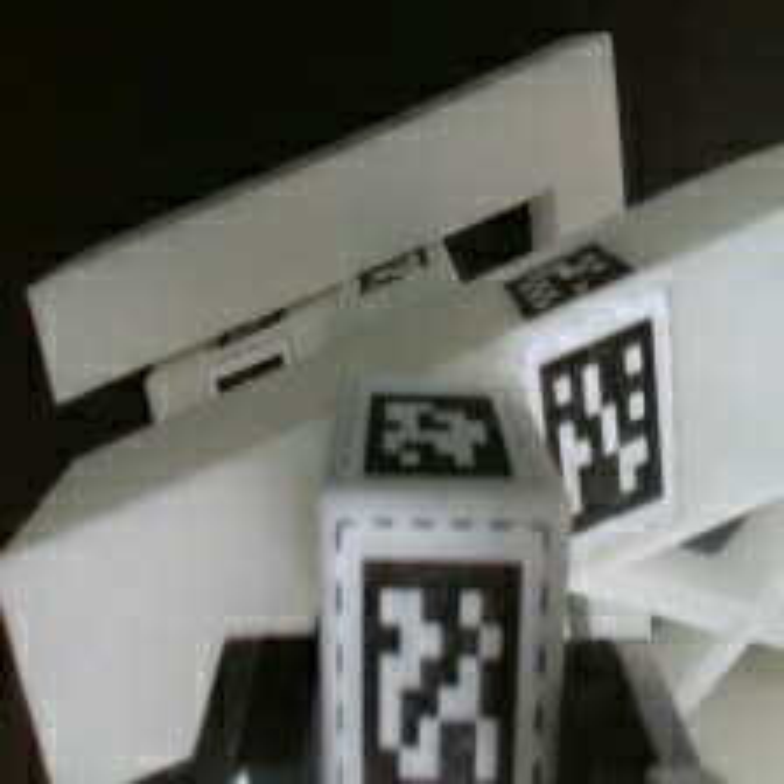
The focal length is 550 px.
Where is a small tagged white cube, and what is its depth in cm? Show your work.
Position in the image: (446, 519)
Endpoints: (323, 581), (565, 581)
Size in the image = 565 - 323 = 242 px
True size ~ 2.8 cm
Distance from the camera = focal length * true size / size in the image = 550 * 2.8 / 242 = 6.4 cm
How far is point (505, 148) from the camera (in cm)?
16.0
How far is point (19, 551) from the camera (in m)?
0.100
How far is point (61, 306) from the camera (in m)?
0.161
